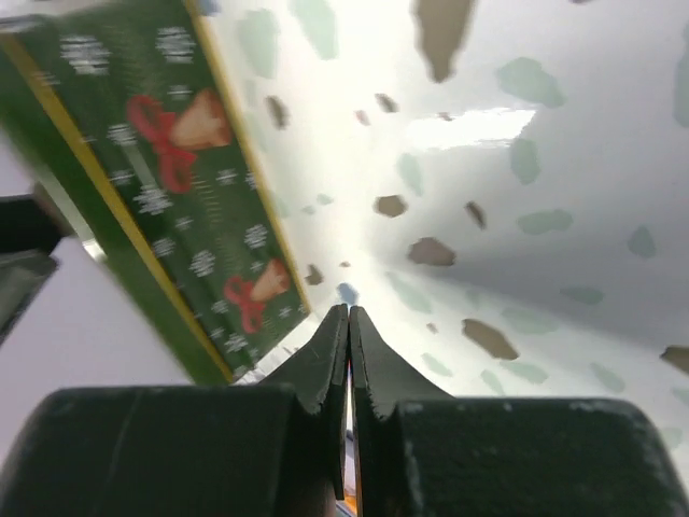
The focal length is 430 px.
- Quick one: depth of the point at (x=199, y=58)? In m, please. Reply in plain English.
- The point at (x=199, y=58) has a depth from the camera of 0.145 meters.
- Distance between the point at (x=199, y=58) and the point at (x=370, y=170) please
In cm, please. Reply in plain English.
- The estimated distance from the point at (x=370, y=170) to the point at (x=199, y=58) is 7.2 centimeters.
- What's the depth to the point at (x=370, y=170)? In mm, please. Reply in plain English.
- The distance between the lens and the point at (x=370, y=170) is 135 millimeters.
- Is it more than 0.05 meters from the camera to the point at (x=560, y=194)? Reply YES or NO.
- YES
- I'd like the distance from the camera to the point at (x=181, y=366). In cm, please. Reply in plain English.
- The range from the camera to the point at (x=181, y=366) is 18.6 centimeters.
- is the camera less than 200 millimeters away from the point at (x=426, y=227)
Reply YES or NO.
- YES
